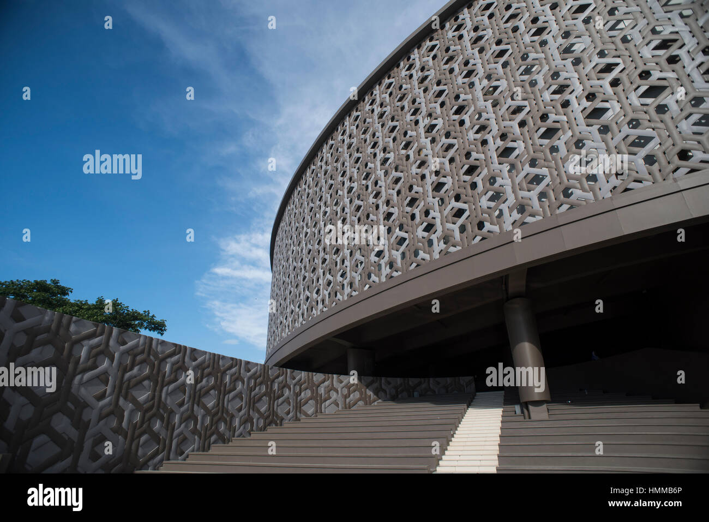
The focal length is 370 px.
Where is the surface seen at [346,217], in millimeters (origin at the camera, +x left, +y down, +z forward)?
(359, -1828, 15688)

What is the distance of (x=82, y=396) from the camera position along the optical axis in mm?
7492

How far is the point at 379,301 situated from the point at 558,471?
22.2 ft

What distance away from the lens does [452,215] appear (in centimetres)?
1136

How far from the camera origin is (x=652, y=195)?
7809mm

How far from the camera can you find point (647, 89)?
9125 mm

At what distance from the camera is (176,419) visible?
30.0 feet

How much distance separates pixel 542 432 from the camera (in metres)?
8.16

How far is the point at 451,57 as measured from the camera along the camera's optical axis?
1368 centimetres

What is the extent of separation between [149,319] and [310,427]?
26.9m

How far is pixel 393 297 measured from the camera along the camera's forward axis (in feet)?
38.5

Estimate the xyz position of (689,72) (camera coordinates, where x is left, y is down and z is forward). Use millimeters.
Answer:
(-7800, -4386, 8617)

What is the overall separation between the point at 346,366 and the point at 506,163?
14.9m

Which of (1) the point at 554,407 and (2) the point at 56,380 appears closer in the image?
(2) the point at 56,380

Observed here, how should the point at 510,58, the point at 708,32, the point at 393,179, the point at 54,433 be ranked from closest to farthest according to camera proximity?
the point at 54,433 < the point at 708,32 < the point at 510,58 < the point at 393,179

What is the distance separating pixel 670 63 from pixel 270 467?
13537 millimetres

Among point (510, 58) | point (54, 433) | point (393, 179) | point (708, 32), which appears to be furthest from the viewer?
point (393, 179)

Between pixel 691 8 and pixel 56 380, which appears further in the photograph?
pixel 691 8

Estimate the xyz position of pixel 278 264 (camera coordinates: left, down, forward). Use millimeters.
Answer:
(4814, 207, 23391)

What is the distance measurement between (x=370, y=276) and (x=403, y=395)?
5.49m

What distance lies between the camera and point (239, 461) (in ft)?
27.4

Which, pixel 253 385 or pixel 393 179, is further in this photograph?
pixel 393 179

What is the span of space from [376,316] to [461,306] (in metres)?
2.86
